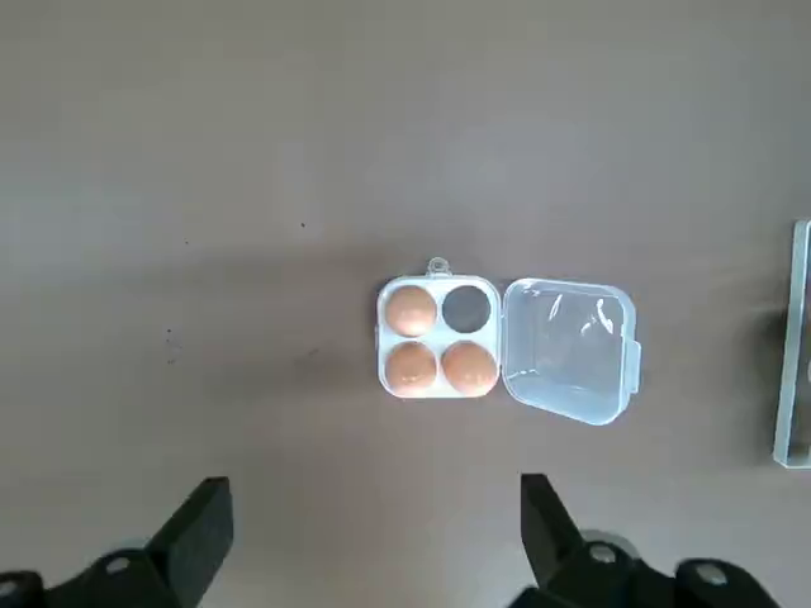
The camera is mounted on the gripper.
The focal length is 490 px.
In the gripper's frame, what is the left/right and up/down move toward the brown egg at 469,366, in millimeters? 58 mm right / 23 mm down.
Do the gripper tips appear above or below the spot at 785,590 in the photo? Above.
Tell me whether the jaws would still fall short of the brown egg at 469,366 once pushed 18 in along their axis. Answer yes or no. no
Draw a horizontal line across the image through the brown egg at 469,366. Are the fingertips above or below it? Below.
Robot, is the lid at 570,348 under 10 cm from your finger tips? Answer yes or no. no
